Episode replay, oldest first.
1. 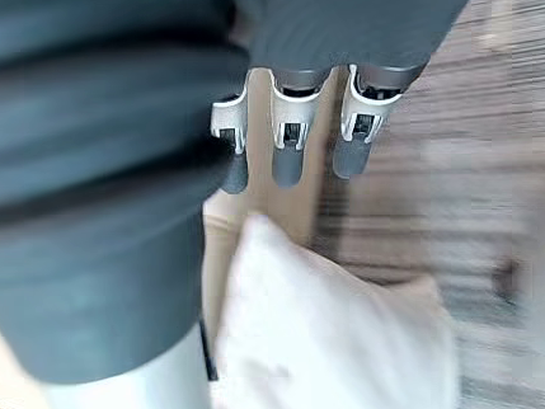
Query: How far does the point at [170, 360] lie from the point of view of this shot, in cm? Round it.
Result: 7 cm
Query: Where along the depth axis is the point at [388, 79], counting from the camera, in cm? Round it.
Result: 11 cm
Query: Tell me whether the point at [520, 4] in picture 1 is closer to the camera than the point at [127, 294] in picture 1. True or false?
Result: false
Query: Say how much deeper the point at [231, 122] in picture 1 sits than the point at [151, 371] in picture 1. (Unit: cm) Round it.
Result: 7 cm
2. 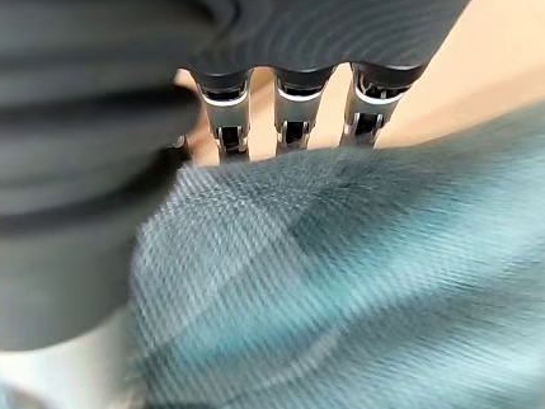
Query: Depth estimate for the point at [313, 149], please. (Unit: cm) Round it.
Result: 12 cm
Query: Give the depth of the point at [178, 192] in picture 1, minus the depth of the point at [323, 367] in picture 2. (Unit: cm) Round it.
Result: -4 cm
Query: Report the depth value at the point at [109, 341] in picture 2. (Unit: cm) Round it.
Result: 7 cm
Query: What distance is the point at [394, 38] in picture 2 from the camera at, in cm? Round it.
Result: 7 cm
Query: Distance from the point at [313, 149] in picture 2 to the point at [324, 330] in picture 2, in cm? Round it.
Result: 5 cm
